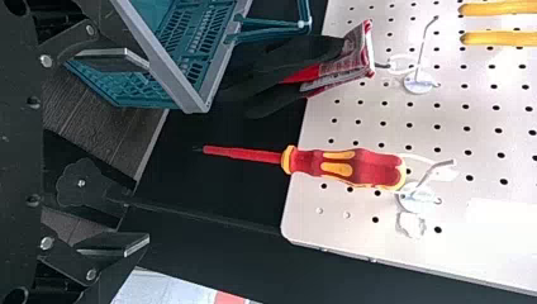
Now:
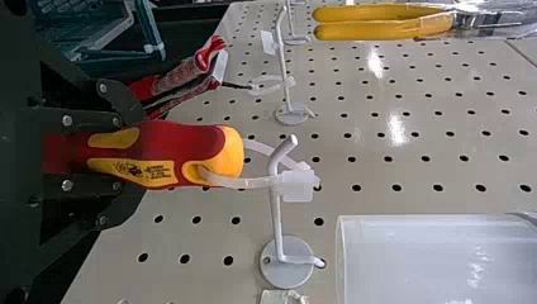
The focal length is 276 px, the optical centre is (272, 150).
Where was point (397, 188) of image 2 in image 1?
[501, 155]
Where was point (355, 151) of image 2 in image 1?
[470, 122]
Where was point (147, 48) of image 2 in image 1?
[300, 24]
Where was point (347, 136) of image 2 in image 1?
[465, 107]
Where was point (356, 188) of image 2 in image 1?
[468, 152]
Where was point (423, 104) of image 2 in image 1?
out of view
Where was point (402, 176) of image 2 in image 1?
[507, 147]
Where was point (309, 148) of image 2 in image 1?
[432, 117]
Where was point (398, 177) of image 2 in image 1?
[503, 147]
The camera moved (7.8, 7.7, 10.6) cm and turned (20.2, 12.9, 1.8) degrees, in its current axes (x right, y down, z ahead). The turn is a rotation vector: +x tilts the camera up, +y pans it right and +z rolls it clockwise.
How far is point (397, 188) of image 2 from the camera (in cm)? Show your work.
Same point in image 1: (501, 155)
Lens distortion: small
Without the rotation = (501, 155) rotated by (-20.2, -12.9, -1.8) degrees = (423, 243)
Shift in y = 243 - 188 = 55 px
Pixels from centre = 243 - 150 = 93 px
Depth = (focal length * move down - pixels from centre * move ahead) / shift = (276 * 7.7 - 93 * 10.6) / 55 = (2125.2 - 985.8) / 55 = 1139.4 / 55 = 20.7 cm
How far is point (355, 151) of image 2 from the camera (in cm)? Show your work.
Same point in image 1: (470, 122)
Lens distortion: small
Without the rotation = (470, 122) rotated by (-20.2, -12.9, -1.8) degrees = (391, 214)
Shift in y = 214 - 151 = 63 px
Pixels from centre = 214 - 150 = 64 px
Depth = (focal length * move down - pixels from centre * move ahead) / shift = (276 * 7.7 - 64 * 10.6) / 63 = (2125.2 - 678.4) / 63 = 1446.8 / 63 = 23.0 cm
